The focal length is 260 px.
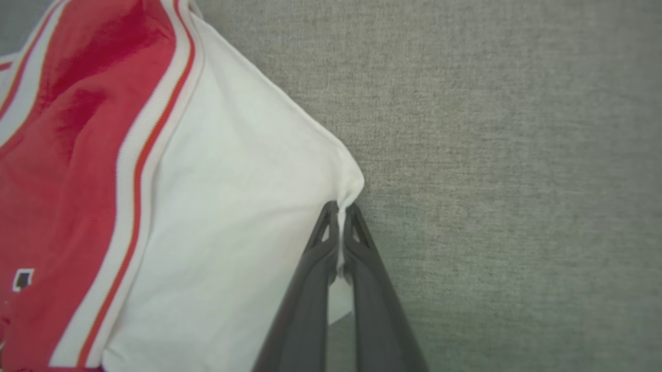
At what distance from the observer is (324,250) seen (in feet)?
0.250

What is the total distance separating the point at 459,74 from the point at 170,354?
16.0cm

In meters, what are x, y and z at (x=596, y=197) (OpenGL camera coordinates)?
(0.095, -0.004, -0.086)

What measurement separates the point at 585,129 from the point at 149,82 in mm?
167

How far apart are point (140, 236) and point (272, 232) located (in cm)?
5.7

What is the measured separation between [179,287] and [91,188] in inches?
2.16

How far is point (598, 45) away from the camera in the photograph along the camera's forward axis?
0.289ft

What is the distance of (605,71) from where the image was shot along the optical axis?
87 mm

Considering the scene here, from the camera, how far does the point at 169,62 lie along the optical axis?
3.95 inches

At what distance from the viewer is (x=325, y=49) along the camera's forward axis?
102 mm

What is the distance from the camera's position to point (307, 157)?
96mm

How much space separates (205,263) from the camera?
100mm

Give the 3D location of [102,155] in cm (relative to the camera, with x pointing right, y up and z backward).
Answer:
(-9.3, 1.2, -10.0)

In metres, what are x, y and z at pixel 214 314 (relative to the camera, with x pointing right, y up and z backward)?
(-0.046, -0.052, -0.099)

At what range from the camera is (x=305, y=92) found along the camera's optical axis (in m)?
0.102

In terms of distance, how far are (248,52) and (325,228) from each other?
8.1 cm

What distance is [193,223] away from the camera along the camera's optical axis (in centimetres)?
10.1

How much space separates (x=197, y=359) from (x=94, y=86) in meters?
0.121
